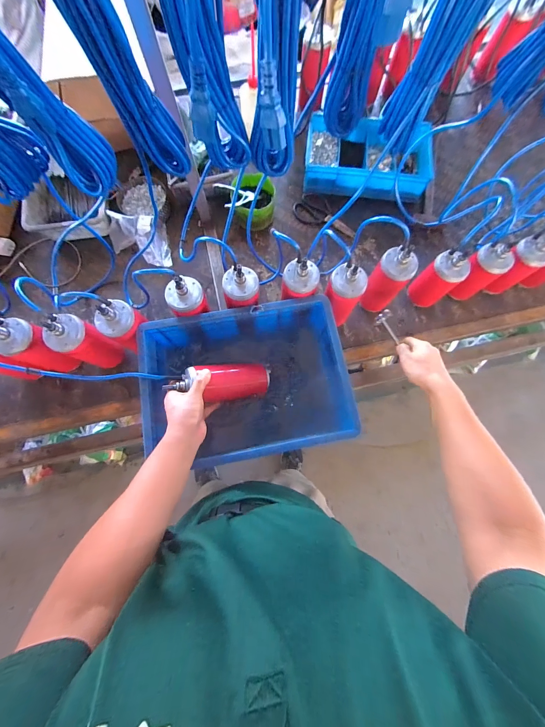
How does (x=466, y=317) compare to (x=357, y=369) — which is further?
(x=357, y=369)

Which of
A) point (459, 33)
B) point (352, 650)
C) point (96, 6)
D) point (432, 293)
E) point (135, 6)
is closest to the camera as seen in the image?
point (352, 650)

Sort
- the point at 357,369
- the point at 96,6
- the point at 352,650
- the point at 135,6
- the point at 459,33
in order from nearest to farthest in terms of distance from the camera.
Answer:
the point at 352,650 → the point at 96,6 → the point at 459,33 → the point at 135,6 → the point at 357,369

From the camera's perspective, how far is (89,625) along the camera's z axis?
0.978 ft

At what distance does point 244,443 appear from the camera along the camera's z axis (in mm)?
595

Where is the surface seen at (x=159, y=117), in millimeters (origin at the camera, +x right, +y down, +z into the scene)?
(-149, -324, 360)

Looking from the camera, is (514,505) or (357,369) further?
(357,369)

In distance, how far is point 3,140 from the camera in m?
0.344

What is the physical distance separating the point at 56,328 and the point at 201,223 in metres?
0.452

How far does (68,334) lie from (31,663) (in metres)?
0.454

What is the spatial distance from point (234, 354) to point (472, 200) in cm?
76.7

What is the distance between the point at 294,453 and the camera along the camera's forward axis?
1.292 m

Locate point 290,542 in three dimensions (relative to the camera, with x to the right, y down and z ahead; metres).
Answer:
(0.022, 0.216, 0.329)

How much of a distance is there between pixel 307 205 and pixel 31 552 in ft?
6.600

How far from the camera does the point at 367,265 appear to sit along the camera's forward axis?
2.531ft

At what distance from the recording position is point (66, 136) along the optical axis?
13.33 inches

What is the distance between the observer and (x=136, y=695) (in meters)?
0.178

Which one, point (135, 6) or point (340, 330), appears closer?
point (135, 6)

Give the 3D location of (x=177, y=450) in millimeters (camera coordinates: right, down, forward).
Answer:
(-153, 139, 438)

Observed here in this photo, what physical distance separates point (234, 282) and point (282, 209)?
0.388 metres

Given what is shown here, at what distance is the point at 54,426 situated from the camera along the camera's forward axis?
610mm

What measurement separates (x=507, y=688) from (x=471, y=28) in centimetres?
61.5

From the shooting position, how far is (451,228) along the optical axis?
2.577 ft
